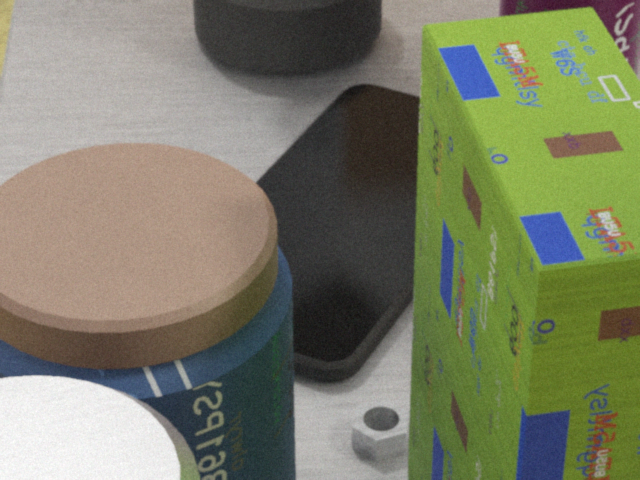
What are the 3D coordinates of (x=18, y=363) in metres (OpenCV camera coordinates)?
(-0.072, 0.029, 0.411)

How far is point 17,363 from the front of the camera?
16.17 inches

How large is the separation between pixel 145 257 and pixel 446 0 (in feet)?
1.112

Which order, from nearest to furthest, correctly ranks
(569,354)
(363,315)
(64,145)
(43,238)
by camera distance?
1. (569,354)
2. (43,238)
3. (363,315)
4. (64,145)

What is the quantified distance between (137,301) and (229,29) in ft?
0.928

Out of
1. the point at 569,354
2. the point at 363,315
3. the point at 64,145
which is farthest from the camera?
the point at 64,145

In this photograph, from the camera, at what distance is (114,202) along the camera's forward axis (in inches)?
17.06

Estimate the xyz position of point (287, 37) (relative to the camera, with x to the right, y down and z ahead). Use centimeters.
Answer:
(-1.2, -7.8, 66.2)

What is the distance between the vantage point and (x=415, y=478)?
0.474m

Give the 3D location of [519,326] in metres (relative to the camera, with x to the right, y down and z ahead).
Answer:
(0.040, 0.017, 0.344)

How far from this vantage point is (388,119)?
2.086 ft

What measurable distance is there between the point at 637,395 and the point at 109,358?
0.408ft

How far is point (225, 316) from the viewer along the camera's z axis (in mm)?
407

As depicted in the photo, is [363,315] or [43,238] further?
[363,315]

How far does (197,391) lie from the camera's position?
409 mm

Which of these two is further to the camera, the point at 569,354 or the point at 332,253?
the point at 332,253

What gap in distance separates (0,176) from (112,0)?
0.433ft

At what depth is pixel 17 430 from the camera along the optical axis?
35.7cm

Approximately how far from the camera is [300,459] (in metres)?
0.506

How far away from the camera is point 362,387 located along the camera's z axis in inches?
20.89

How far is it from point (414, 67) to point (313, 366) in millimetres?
190

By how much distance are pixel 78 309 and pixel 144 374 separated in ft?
0.073
